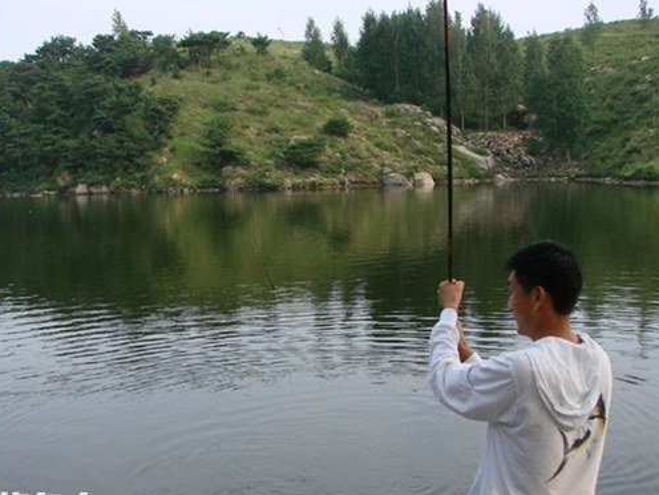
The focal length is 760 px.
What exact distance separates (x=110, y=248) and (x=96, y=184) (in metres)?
48.1

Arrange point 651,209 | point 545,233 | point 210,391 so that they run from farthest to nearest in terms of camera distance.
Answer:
point 651,209, point 545,233, point 210,391

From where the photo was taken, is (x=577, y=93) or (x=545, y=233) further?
(x=577, y=93)

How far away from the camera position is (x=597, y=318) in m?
17.4

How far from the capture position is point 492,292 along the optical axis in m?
20.4

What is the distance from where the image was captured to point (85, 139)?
79.1 meters

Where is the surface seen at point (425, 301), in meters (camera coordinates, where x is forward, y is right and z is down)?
(19.66, 2.48, 1.39)

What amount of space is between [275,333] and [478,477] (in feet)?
44.1

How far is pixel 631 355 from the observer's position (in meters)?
14.4

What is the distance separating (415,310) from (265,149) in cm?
6167

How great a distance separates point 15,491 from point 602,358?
8.21 m

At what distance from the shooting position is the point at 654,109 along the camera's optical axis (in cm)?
7932

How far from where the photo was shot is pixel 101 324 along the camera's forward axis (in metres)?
18.1

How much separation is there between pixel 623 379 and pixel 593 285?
878cm

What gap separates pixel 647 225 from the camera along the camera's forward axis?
1370 inches

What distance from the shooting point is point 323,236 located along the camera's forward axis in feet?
113

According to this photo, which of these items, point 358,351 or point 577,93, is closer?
point 358,351

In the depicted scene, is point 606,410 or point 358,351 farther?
point 358,351

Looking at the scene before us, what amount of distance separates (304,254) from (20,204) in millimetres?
47205

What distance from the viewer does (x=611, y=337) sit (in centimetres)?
1580

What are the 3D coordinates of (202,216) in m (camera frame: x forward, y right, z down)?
(47.09, -7.85, -1.93)

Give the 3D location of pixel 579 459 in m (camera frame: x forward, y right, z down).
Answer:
(3.34, 1.10, 0.93)

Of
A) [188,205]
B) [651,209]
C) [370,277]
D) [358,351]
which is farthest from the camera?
[188,205]
